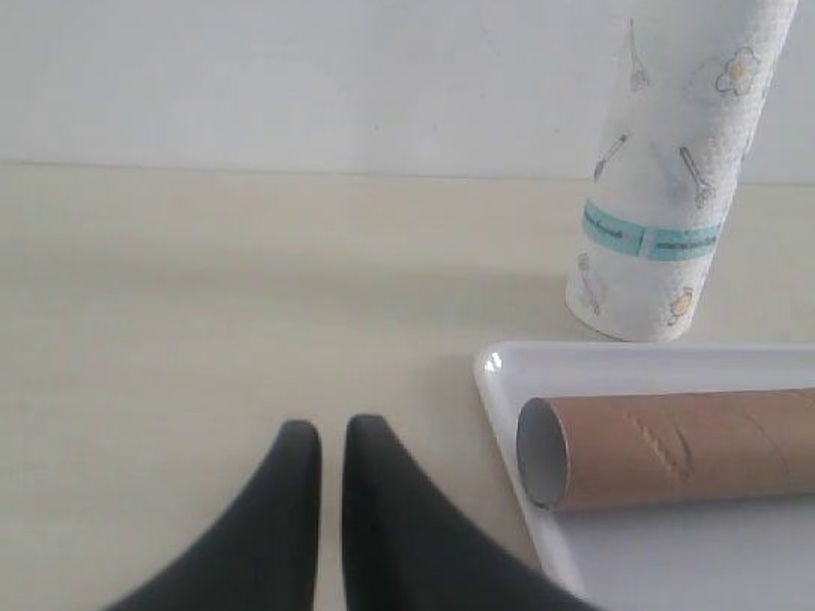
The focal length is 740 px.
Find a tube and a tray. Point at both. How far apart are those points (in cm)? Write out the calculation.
Tube: pixel (680, 451), depth ≈ 32.6 cm
Tray: pixel (697, 583), depth ≈ 31.9 cm
Offset in the image plane ≈ 5.5 cm
Depth offset = 32.6 − 31.9 = 0.7 cm
Total distance = √(offset in the image plane² + depth offset²) = √(5.5² + 0.7²) = 5.5 cm
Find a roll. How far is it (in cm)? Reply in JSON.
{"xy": [671, 161], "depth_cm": 41.5}
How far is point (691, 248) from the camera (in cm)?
44.1
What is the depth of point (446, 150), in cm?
68.1
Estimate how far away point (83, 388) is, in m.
0.414
